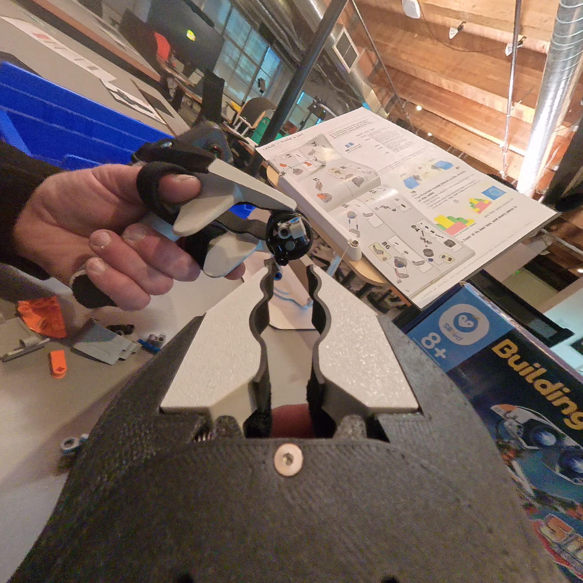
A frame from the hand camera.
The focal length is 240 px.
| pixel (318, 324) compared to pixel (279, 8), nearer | Pixel (318, 324). |
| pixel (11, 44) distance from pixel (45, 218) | 98.8 cm. |
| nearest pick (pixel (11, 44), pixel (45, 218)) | Pixel (45, 218). |
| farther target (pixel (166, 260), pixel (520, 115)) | Pixel (520, 115). |
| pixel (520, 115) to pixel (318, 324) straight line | 578.9 cm. |
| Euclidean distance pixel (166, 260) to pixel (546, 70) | 364.9 cm. |
